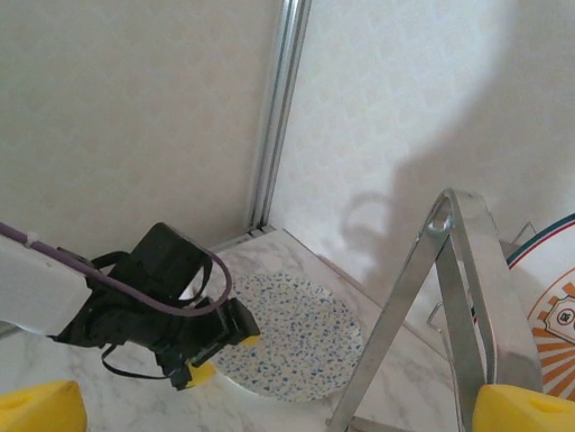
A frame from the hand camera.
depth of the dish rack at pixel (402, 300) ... 38.6 cm.
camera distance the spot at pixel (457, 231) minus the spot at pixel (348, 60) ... -43.3 cm.
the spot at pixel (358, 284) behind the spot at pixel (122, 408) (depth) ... 27.2 cm.
